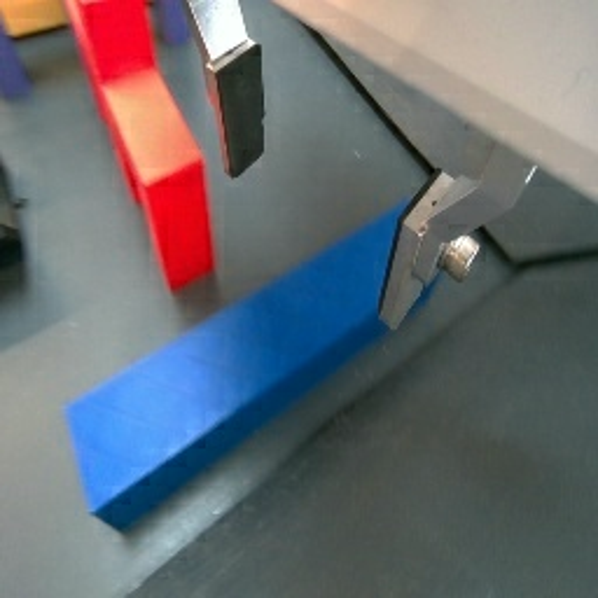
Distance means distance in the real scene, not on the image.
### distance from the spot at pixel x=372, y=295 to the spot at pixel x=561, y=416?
Close to 8.8 centimetres.

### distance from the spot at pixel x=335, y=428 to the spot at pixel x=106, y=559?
Close to 11.4 centimetres.

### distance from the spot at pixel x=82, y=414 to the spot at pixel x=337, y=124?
Close to 24.5 centimetres.

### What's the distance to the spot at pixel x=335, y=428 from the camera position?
The spot at pixel x=335, y=428 sits about 18.4 centimetres away.

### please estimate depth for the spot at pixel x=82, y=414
It's 15.1 centimetres away.

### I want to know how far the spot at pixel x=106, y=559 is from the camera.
16.2 centimetres, roughly.

